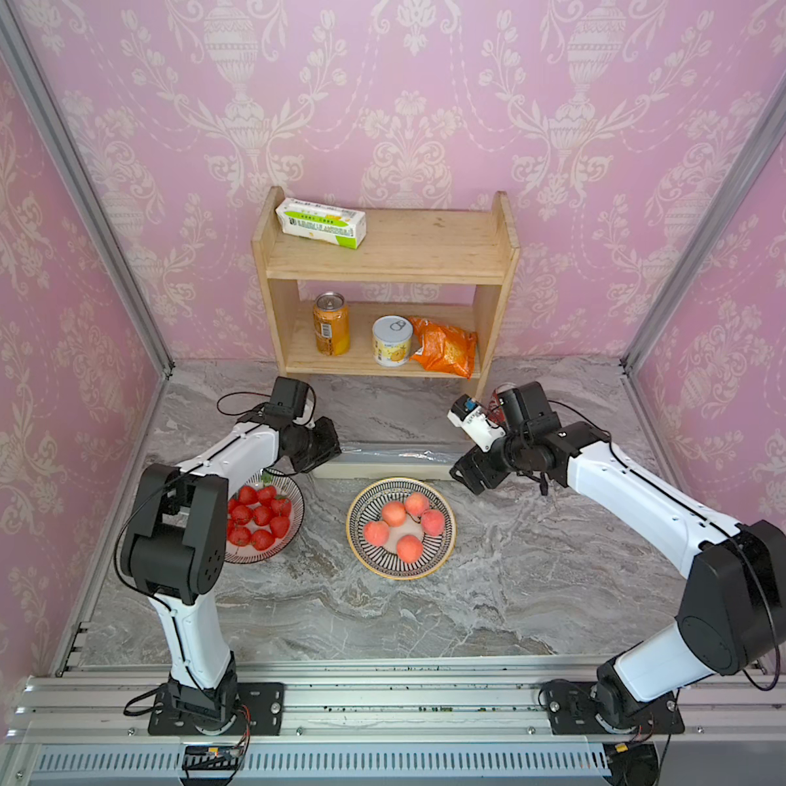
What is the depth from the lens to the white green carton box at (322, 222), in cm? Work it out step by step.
Actual size: about 15.5 cm
Edge pixels: (276, 212), (368, 231)
Size in pixels = sqrt((368 - 276)^2 + (231 - 212)^2) = 94 px
Focal length: about 490 px
Depth = focal length * actual size / size in pixels = 490 * 15.5 / 94 = 80.8 cm
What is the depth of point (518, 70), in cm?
77.0
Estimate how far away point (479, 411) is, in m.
0.780
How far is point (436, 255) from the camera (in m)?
0.789
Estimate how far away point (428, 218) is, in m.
0.864
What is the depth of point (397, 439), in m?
1.087
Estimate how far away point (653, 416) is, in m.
1.178
